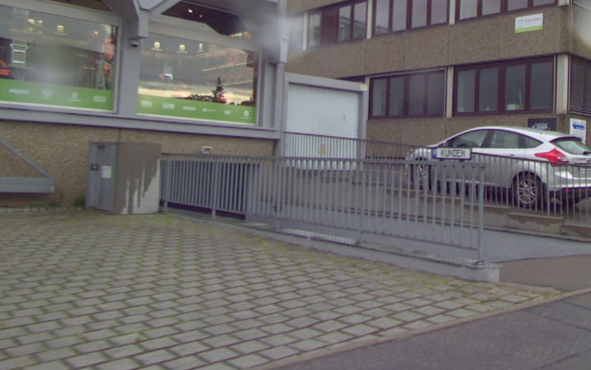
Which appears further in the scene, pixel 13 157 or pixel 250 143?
pixel 250 143

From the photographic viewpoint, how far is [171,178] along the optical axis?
12.0 meters

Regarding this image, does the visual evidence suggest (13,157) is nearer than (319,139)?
Yes

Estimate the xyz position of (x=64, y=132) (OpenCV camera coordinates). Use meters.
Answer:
(-4.54, -1.02, 12.88)

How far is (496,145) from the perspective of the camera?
39.6 ft

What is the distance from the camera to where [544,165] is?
35.1 ft

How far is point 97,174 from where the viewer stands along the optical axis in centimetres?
1198

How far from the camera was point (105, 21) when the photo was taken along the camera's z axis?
13379mm

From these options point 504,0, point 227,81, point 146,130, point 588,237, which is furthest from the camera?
point 504,0

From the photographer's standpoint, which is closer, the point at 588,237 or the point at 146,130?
the point at 588,237

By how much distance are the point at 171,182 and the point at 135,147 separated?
0.92m

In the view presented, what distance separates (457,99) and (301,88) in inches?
296

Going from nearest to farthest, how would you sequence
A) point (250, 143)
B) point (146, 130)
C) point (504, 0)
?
1. point (146, 130)
2. point (250, 143)
3. point (504, 0)

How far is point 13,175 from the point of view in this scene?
1235 centimetres

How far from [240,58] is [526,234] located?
31.0 ft

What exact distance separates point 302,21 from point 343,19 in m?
2.04

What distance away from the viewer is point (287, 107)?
15.9m

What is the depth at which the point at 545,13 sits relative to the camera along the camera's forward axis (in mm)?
18336

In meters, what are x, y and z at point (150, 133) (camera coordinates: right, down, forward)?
(-3.12, -1.09, 13.90)

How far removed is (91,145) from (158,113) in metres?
2.20

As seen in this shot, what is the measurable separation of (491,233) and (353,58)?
16.4 meters

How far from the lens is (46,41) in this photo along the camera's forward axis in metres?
17.0

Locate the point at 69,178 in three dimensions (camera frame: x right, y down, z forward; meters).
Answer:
(-4.47, -0.15, 13.00)
